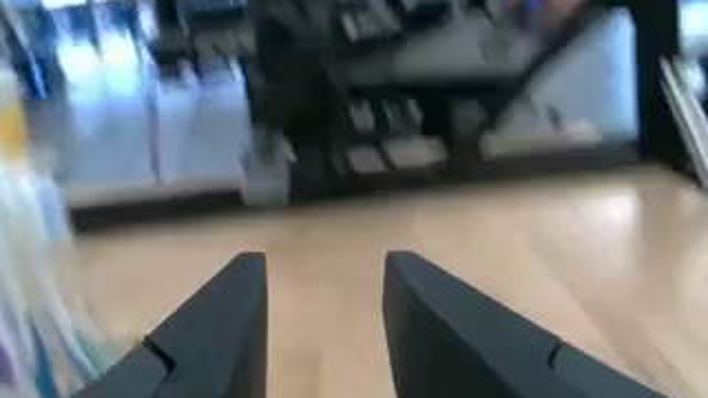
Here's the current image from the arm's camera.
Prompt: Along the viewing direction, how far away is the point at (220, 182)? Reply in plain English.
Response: The range from the camera to the point at (220, 182) is 0.808 metres.

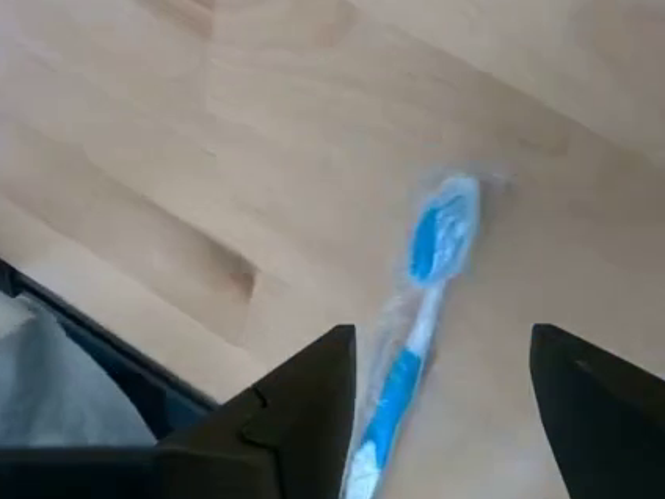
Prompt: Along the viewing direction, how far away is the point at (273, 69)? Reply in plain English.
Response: The range from the camera to the point at (273, 69) is 0.149 metres.

